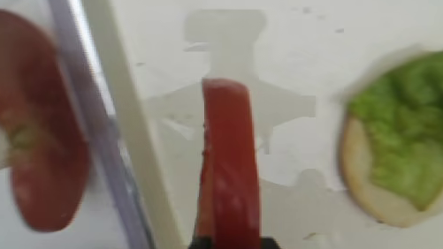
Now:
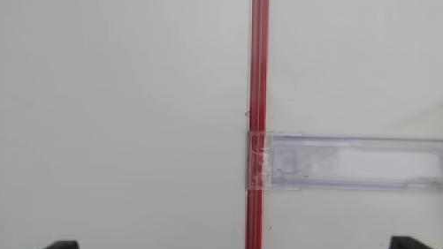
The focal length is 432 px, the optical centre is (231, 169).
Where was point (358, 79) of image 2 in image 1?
out of view
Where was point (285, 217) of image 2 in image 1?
out of view
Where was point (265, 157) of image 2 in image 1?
out of view
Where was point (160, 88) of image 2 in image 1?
out of view
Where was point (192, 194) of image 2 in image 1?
out of view
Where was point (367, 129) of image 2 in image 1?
out of view
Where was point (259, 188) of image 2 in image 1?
out of view
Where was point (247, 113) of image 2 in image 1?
out of view
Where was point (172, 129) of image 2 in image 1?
out of view
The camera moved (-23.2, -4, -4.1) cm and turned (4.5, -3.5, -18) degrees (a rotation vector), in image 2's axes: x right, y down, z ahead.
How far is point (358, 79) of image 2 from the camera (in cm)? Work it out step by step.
Match in image 1: out of view, so can't triangulate
Depth by eye ~ 27.0 cm
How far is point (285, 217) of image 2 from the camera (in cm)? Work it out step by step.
Match in image 1: out of view, so can't triangulate
Depth by eye ~ 29.6 cm
